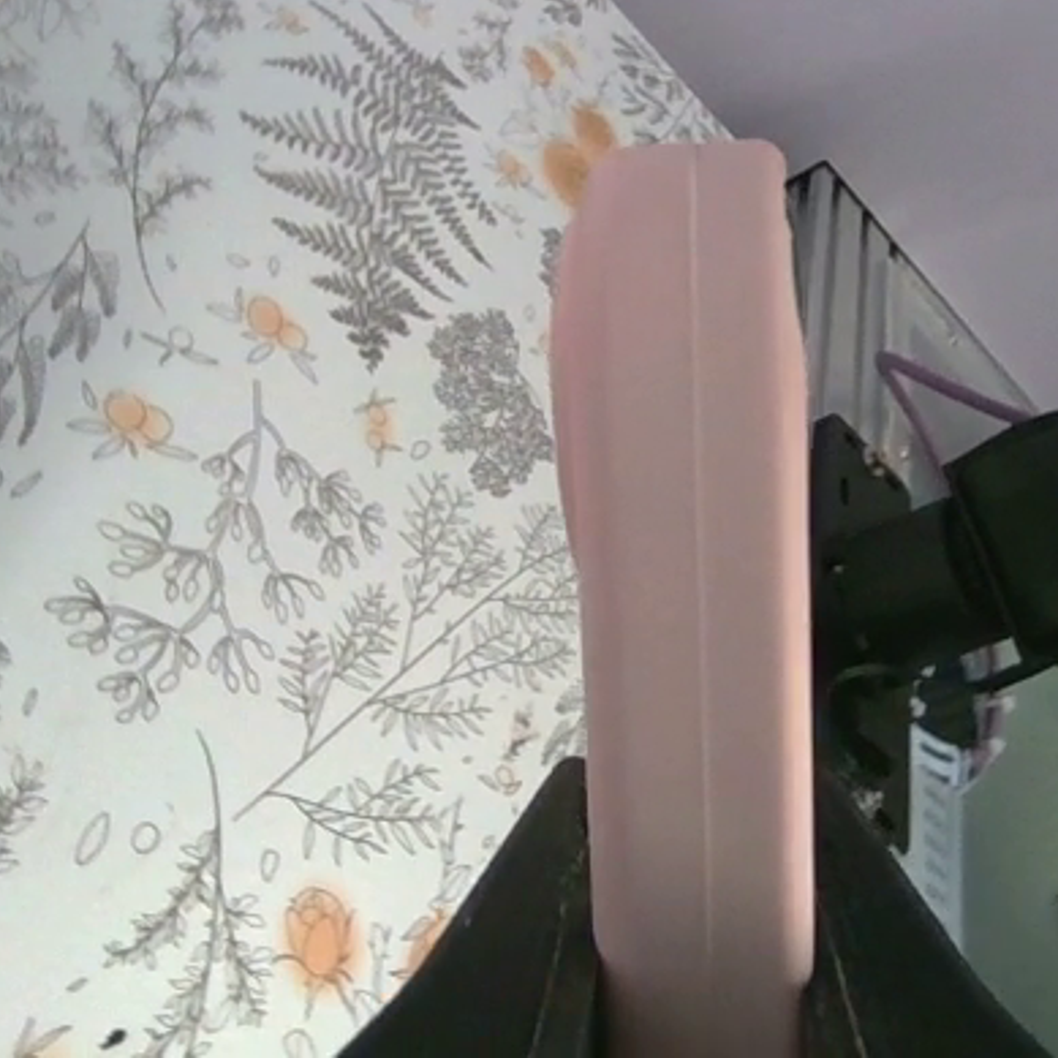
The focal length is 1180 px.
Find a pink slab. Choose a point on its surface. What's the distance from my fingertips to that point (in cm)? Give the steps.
Where the fingertips would meet: pixel (702, 827), depth ≈ 9.5 cm
Pink slab: pixel (697, 539), depth ≈ 5.9 cm
Ahead = object depth - fingertip depth = 5.9 - 9.5 = -3.6 cm
Right of the fingertips ≈ -0.1 cm
Down from the fingertips ≈ -2.7 cm
Total distance = √(ahead² + right² + down²) = √((-3.6)² + (-0.1)² + (-2.7)²) = 4.5 cm
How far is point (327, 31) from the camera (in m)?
0.416
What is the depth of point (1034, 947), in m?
0.517
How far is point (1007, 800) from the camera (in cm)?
55.5
